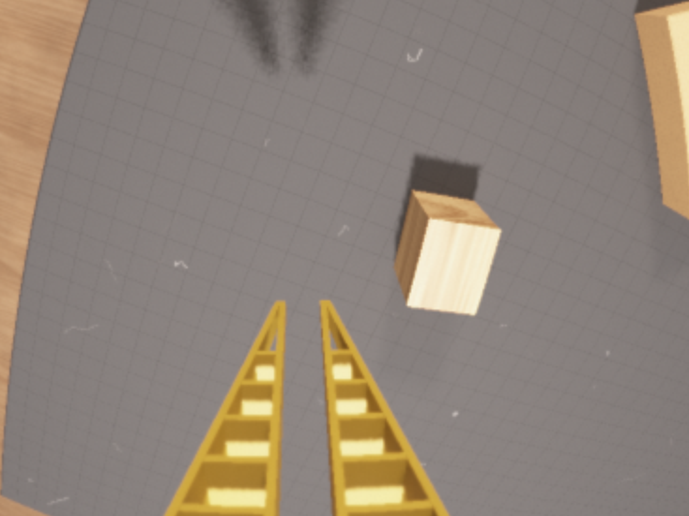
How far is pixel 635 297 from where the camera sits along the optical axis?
295 mm

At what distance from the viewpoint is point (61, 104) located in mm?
232

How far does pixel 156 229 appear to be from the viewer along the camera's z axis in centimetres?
26.0

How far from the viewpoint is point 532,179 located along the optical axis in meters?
0.263

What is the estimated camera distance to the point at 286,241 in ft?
0.875

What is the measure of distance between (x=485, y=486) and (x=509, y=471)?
0.019 meters

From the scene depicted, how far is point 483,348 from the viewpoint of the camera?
0.299 m

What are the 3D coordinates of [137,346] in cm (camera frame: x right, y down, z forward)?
(-10.8, 4.8, 28.5)

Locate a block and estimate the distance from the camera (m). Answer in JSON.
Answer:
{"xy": [444, 252], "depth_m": 0.231}

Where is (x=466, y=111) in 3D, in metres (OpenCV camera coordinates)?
(0.056, -0.066, 0.248)

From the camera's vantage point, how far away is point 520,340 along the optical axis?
29.9 centimetres

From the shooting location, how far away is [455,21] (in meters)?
0.231
